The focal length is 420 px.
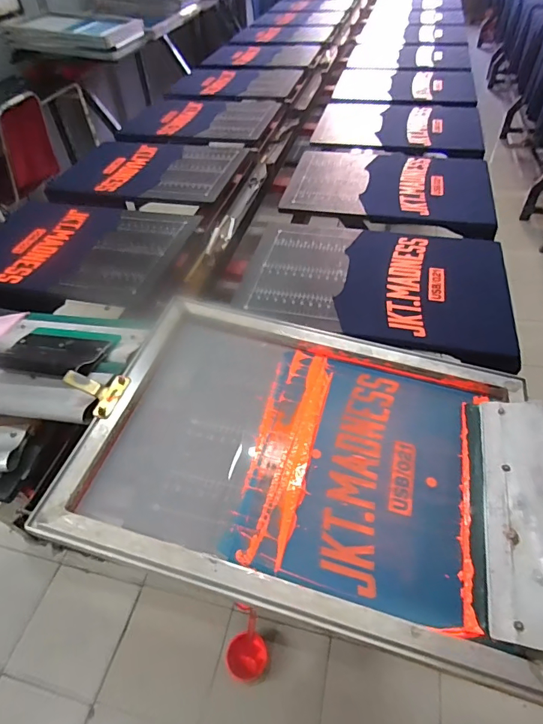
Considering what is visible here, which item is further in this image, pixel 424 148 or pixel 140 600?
pixel 424 148

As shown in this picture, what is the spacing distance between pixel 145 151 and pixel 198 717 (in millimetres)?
1738

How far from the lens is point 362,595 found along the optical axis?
526 millimetres

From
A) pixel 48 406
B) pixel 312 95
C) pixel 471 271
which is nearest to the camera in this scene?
pixel 48 406

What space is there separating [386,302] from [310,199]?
48.4cm

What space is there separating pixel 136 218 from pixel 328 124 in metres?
0.828

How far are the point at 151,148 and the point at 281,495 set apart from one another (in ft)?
4.492

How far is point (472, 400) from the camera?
70.8 centimetres

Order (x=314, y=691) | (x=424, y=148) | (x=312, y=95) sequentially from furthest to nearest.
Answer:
1. (x=312, y=95)
2. (x=424, y=148)
3. (x=314, y=691)

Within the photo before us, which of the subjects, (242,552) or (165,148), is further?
(165,148)

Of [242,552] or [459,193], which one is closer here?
[242,552]

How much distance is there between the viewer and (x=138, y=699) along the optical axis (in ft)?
3.721

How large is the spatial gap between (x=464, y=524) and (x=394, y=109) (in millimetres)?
1560

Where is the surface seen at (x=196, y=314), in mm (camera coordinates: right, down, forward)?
(-142, -90, 793)

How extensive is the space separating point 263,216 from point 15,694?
1477 millimetres

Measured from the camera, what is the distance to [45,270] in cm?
106.1

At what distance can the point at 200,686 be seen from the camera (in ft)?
3.758

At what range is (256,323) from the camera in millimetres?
782

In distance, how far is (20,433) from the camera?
2.307 ft

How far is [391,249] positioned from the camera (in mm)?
1021

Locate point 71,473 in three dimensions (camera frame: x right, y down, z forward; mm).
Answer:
(-280, 157, 588)

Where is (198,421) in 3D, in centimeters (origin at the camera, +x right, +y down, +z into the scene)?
(-12.8, 10.3, 73.0)

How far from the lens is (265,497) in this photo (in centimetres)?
60.3
